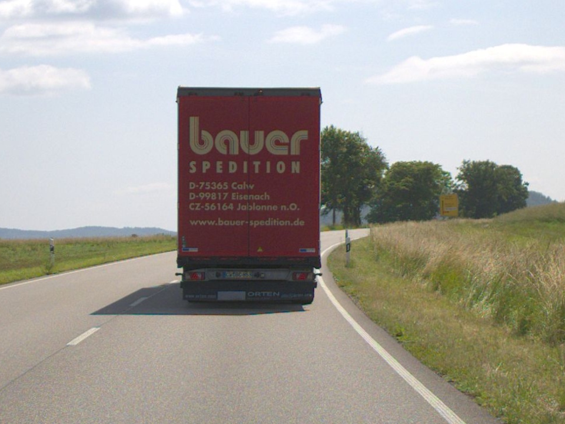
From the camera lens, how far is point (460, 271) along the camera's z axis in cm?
4507

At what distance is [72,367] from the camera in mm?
20811

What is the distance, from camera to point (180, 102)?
3490 centimetres

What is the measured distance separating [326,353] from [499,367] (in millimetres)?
3492

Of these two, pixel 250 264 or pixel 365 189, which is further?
pixel 250 264

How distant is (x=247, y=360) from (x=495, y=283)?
15.7 m

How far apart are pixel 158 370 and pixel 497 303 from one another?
626 inches

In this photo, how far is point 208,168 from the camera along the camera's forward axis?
3504 centimetres

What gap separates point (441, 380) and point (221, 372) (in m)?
2.25

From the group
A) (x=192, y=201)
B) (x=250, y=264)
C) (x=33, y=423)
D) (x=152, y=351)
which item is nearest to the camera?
(x=33, y=423)

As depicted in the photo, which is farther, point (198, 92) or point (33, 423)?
point (198, 92)

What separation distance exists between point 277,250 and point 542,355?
12.3 m

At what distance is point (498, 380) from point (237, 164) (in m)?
16.4

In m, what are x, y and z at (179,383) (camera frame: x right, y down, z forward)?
(-0.98, 1.61, 19.07)

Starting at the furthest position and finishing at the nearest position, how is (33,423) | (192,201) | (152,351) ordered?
(192,201) → (152,351) → (33,423)

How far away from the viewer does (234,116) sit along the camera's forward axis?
1379 inches

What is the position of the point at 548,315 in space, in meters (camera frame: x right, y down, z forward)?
(3.76, 1.46, 28.57)

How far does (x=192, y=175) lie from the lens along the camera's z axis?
34691 mm

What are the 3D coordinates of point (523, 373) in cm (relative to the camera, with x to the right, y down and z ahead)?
(234, 156, 1966)

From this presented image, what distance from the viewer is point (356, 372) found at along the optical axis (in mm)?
20522

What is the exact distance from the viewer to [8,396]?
17.3m

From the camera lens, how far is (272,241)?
35.1 m
